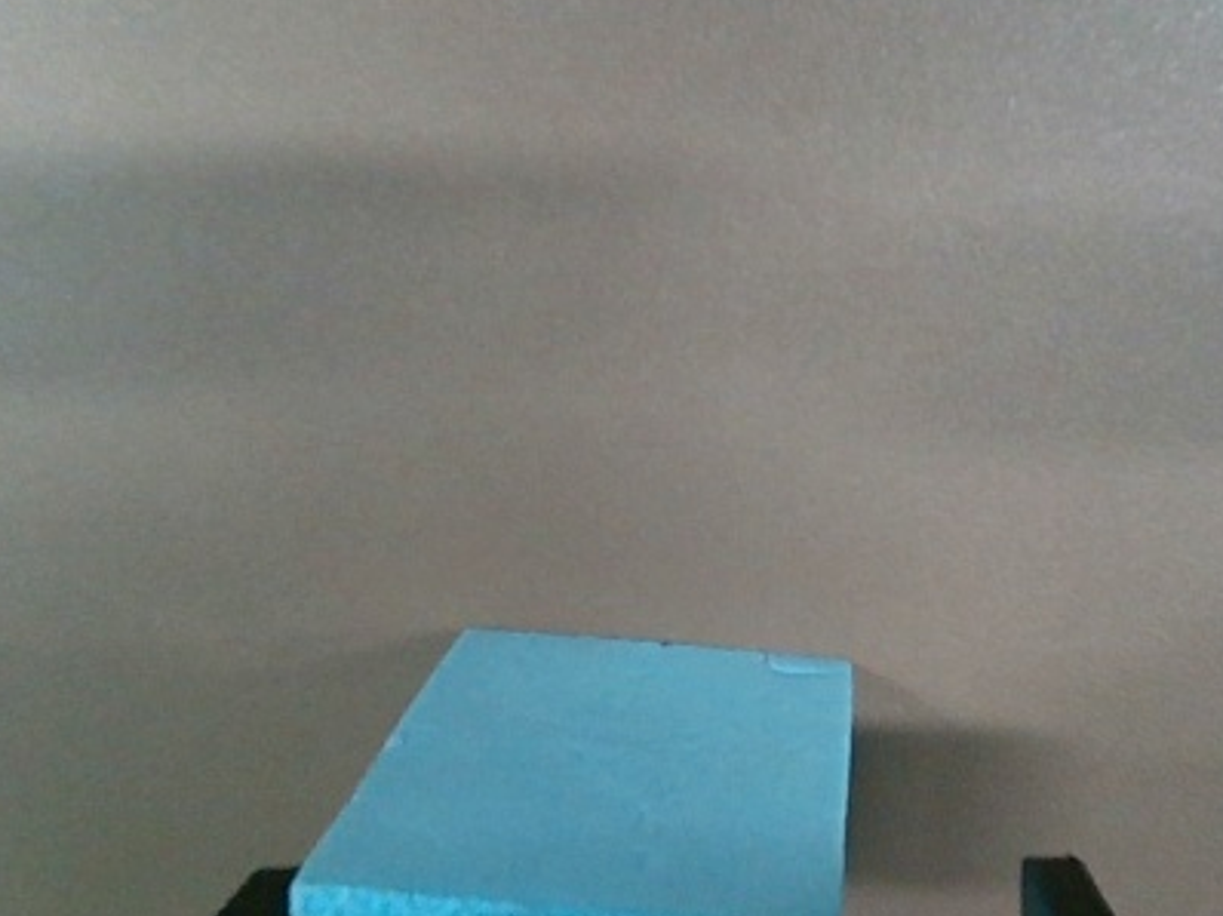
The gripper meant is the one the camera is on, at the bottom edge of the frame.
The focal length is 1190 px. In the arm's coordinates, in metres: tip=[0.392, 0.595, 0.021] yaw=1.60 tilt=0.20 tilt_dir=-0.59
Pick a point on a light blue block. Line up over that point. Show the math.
Light blue block: at (591, 911)
Going straight down, the gripper lands at: (675, 880)
Offset right in the image: about -0.001 m
Offset up in the image: about 0.023 m, after correcting for the viewing angle (in raw pixels, the point is below the landing spot)
Image right, in the arm's axes = (cos(yaw), sin(yaw)) = (cos(1.60), sin(1.60)) = (-0.029, 1.000)
Image up, in the arm's axes = (-sin(yaw), cos(yaw)) = (-1.000, -0.029)
Move = offset right * image right + offset up * image up = -0.001 * (-0.029, 1.000) + 0.023 * (-1.000, -0.029) = (-0.023, -0.002) m
New position = tip + move = (0.392, 0.595) + (-0.023, -0.002) = (0.369, 0.593) m
Length of the move = sqrt((-0.023)^2 + (-0.002)^2) = 0.023 m
Lined up before moving (within 0.02 m)? 0.023 >= 0.02, so no
